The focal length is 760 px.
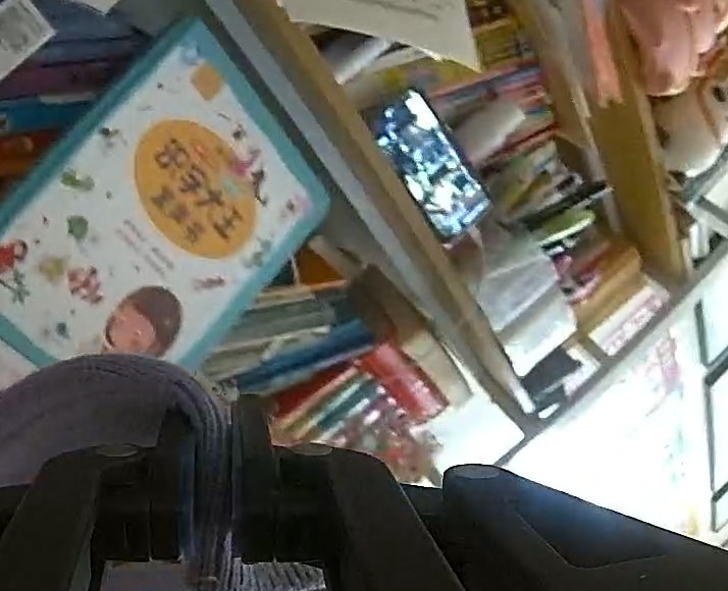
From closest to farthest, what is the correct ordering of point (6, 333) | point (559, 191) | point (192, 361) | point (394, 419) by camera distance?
1. point (6, 333)
2. point (192, 361)
3. point (559, 191)
4. point (394, 419)

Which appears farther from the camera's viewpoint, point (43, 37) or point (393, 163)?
point (393, 163)

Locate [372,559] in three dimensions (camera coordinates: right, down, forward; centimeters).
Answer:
(0.2, 2.7, 7.6)

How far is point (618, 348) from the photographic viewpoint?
105.5 centimetres

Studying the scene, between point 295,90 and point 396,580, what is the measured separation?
0.665 metres

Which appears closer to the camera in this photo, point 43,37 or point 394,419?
point 43,37

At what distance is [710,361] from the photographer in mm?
1960

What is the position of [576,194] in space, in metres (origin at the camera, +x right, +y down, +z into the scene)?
(0.232, -0.105, 0.799)

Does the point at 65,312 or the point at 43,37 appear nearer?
the point at 43,37

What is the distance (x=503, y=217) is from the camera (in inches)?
31.37

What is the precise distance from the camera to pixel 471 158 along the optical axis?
2.451 ft

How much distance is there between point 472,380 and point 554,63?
0.447 m

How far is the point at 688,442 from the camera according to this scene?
2.263 m

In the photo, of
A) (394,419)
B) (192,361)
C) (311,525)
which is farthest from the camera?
(394,419)

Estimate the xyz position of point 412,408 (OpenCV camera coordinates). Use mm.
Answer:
(65, 147, 995)

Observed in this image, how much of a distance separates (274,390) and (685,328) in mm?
1280

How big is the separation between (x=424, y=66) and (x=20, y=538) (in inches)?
27.11

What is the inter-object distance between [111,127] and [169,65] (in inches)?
2.60

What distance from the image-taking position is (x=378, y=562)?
76mm

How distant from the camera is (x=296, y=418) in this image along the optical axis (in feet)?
2.897

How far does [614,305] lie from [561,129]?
33.1 cm

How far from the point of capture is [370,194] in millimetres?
794

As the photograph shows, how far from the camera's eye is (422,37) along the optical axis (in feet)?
1.803
